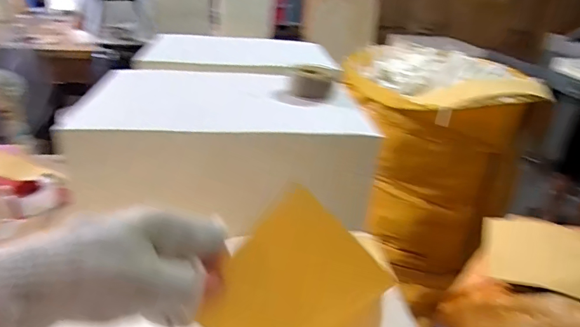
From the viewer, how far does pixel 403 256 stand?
186.4 cm

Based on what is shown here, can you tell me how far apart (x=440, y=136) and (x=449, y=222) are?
38.6cm

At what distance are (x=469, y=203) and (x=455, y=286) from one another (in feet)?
1.422

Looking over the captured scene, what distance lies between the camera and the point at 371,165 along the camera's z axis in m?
0.531

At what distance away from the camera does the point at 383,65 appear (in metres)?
1.922

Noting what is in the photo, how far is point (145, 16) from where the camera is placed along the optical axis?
2409 millimetres

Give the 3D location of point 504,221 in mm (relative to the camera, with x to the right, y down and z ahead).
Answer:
(707, 192, 1372)

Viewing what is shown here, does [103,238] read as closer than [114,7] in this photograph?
Yes

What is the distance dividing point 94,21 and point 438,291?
2.266 metres

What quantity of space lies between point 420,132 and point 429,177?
0.676 ft

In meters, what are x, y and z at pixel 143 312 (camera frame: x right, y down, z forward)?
(-0.076, 0.077, 0.214)

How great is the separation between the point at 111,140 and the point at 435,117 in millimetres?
1352

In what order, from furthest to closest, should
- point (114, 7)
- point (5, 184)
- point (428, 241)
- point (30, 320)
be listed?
1. point (114, 7)
2. point (428, 241)
3. point (5, 184)
4. point (30, 320)

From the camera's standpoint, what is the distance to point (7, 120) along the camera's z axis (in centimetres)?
147.6

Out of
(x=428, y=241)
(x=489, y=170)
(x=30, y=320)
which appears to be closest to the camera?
(x=30, y=320)

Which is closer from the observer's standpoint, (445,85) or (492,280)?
(492,280)

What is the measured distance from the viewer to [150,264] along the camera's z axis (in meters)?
0.218

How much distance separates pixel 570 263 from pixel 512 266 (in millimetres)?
156

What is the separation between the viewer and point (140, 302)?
212 mm

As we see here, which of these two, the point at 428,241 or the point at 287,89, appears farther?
the point at 428,241

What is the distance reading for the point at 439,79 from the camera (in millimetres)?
1789

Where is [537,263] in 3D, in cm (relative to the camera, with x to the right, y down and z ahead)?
(78.5, 31.7, 131.5)

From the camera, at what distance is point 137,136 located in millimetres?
455
